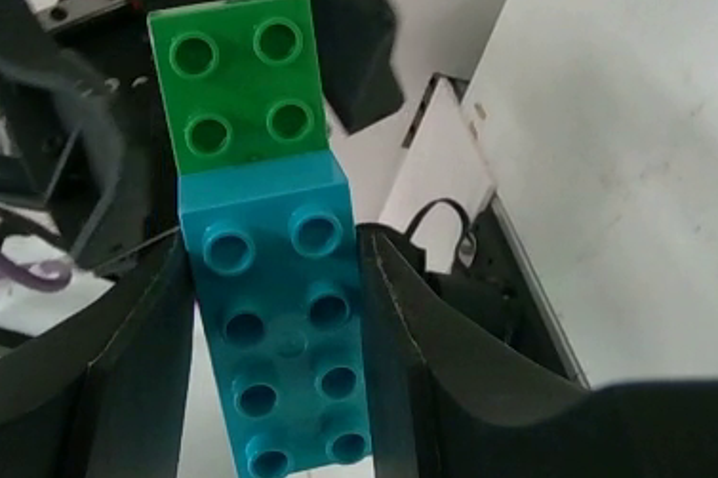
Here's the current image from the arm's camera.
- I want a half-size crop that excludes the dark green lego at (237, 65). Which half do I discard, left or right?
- left
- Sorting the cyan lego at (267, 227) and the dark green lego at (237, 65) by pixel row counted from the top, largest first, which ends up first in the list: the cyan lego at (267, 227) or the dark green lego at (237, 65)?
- the cyan lego
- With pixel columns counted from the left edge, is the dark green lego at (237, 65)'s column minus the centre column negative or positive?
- negative
